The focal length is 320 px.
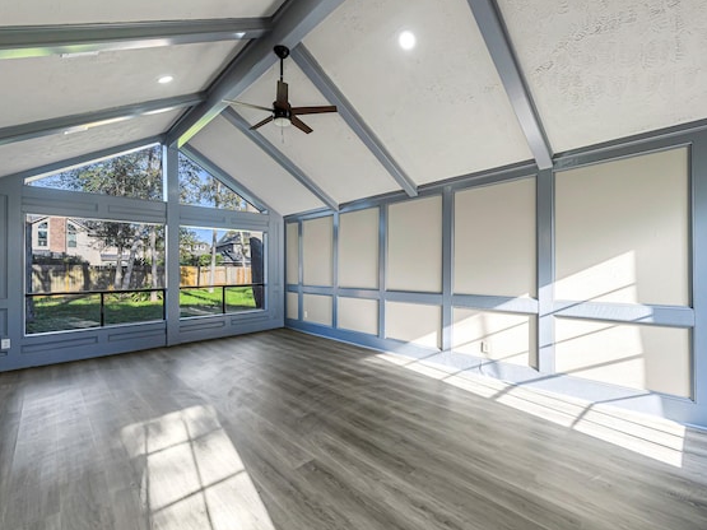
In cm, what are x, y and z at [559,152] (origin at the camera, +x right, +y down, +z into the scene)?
(224, -122, 339)

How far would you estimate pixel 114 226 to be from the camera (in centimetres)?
535

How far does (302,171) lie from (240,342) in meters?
3.24

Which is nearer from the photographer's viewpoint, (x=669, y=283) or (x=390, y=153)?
(x=669, y=283)

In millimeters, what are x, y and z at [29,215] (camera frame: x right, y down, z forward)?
(-4453, -680, 4609)

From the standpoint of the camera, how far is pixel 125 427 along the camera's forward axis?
2790mm

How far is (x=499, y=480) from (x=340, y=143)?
4113 millimetres

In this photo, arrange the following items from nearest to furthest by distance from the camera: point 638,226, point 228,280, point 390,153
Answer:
point 638,226 → point 390,153 → point 228,280

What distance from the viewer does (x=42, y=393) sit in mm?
3580

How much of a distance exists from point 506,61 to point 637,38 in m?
0.88

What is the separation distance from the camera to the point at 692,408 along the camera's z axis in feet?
8.72

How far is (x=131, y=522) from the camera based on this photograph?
1746 mm

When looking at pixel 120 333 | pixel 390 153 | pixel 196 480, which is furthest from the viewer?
pixel 120 333

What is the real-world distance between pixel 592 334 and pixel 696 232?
4.04 ft

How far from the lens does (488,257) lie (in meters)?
4.03

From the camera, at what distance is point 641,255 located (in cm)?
293

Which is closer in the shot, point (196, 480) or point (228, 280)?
point (196, 480)

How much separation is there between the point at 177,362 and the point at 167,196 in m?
2.87

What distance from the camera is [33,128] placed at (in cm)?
330

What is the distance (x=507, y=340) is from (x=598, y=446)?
4.85 ft

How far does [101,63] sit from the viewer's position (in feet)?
8.91

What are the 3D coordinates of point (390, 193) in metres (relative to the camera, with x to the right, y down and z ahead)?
(0.61, -1.16, 5.16)

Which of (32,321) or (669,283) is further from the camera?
(32,321)
